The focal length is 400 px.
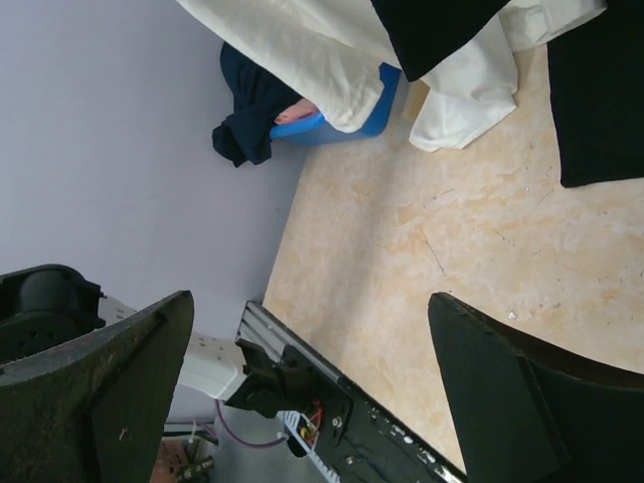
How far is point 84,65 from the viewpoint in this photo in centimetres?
64.1

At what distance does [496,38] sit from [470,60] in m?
0.034

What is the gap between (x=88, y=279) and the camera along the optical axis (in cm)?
70.8

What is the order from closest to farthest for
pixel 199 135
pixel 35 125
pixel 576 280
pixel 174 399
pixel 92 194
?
pixel 576 280
pixel 35 125
pixel 92 194
pixel 199 135
pixel 174 399

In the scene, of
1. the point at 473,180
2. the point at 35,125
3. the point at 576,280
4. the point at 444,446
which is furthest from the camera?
the point at 35,125

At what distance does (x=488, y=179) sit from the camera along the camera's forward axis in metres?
0.443

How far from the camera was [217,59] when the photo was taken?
2.458ft

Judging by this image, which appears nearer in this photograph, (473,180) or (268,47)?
(268,47)

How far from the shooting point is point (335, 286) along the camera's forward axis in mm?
634

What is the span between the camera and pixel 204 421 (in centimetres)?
86.6

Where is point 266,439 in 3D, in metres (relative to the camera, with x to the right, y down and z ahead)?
(-0.098, 0.342, 0.689)

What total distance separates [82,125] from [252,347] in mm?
473

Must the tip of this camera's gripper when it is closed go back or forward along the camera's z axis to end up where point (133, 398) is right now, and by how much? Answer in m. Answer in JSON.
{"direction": "back", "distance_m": 0.049}

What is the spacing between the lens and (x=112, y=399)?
3.52 inches

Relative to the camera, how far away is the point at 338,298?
619 millimetres

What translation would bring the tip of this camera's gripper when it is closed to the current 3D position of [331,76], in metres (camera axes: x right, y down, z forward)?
(0.013, -0.179, 0.224)

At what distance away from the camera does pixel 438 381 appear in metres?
0.439

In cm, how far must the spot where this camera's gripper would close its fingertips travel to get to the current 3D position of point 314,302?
52.8

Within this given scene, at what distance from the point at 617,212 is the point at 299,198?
555mm

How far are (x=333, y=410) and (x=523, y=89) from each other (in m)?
0.471

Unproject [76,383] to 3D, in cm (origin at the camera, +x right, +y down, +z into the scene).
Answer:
(-4.8, 2.7, 7.6)

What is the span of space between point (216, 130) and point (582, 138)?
0.605 m

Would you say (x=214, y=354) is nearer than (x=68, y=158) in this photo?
Yes

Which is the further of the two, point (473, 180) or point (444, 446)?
point (473, 180)

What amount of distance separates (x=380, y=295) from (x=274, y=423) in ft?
1.048

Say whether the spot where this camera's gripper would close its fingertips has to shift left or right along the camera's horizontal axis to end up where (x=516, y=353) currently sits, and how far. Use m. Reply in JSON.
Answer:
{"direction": "right", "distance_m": 0.047}

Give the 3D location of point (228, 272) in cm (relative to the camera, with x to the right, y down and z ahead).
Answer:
(-19.9, 5.9, 84.5)
